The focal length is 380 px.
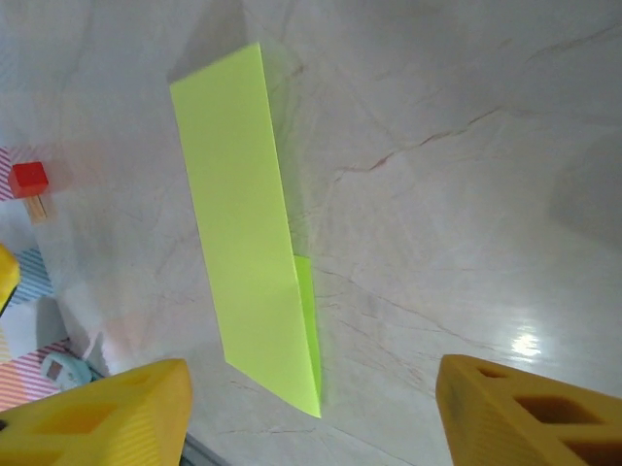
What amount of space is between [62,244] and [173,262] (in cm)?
30.7

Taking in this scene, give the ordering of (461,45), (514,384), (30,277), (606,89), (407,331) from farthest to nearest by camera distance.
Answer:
(30,277) → (407,331) → (461,45) → (606,89) → (514,384)

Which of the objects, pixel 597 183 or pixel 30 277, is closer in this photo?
pixel 597 183

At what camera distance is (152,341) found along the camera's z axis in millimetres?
371

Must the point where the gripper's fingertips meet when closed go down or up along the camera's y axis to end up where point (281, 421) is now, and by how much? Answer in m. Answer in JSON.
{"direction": "down", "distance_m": 0.088}

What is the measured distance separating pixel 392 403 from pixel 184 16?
226mm

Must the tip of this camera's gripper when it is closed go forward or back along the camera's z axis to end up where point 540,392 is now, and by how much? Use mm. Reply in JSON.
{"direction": "back", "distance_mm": 22}

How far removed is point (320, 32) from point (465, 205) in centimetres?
8.8

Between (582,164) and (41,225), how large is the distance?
0.654 metres

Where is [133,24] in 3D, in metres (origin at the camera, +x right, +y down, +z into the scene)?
(-0.110, -0.134, 0.242)

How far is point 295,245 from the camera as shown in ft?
0.636

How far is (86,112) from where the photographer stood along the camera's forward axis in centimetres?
33.1

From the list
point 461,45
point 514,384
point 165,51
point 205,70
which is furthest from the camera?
point 165,51

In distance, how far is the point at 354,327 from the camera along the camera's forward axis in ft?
0.596

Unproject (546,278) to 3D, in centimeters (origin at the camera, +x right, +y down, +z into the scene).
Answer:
(7.5, 1.4, 11.9)

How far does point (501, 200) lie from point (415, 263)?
0.134ft

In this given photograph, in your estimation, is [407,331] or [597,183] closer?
[597,183]

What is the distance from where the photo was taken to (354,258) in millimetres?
170

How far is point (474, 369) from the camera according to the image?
8.0 centimetres

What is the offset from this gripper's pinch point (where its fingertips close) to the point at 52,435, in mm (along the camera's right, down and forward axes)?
(-42, -3, -33)

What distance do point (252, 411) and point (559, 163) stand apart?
24.7 cm

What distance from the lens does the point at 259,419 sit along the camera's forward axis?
270 millimetres

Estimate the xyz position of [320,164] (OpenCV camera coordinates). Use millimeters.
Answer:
(6, -31, 169)

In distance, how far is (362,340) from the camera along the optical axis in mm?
180

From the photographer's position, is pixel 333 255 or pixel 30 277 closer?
pixel 333 255

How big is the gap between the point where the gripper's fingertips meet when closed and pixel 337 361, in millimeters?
108

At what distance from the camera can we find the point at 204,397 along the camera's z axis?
1.060 feet
